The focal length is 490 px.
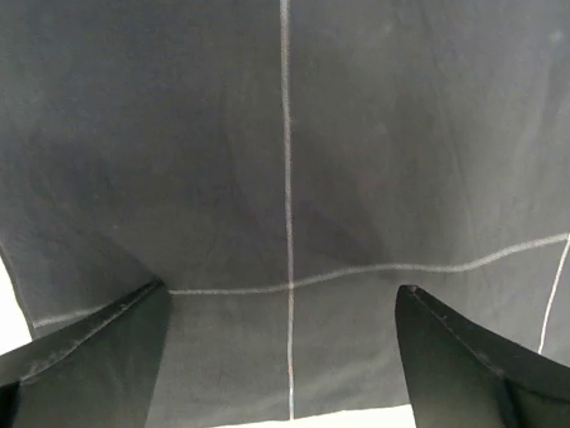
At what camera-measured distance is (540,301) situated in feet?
0.574

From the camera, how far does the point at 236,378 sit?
16.8 centimetres

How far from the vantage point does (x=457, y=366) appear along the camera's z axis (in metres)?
0.090

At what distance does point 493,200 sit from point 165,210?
9.5 centimetres

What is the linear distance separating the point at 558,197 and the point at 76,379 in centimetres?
14.1

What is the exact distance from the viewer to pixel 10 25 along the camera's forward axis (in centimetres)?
10.1

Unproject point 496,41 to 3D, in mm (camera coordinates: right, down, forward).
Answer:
(51, -42, 120)

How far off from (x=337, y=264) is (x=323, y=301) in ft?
0.049

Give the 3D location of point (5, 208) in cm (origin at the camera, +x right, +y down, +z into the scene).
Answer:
(-6.8, -0.1, 12.2)

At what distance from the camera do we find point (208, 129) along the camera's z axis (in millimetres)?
119

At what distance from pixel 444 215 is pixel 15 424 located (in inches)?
4.67

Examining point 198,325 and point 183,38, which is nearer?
point 183,38

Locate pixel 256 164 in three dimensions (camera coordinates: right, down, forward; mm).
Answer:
(-7, -12, 126)

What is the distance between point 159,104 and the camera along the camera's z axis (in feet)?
0.374

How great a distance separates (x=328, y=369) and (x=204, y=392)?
4.4cm

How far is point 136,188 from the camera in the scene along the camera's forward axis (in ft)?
0.407

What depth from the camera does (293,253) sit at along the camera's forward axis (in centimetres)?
14.3

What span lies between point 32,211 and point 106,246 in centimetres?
2.0

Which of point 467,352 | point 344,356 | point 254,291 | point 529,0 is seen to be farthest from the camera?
point 344,356

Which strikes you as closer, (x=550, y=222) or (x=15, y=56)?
(x=15, y=56)

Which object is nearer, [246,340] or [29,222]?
[29,222]

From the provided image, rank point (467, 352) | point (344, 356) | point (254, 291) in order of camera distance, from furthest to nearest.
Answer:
point (344, 356), point (254, 291), point (467, 352)

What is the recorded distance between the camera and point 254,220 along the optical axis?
13.5cm
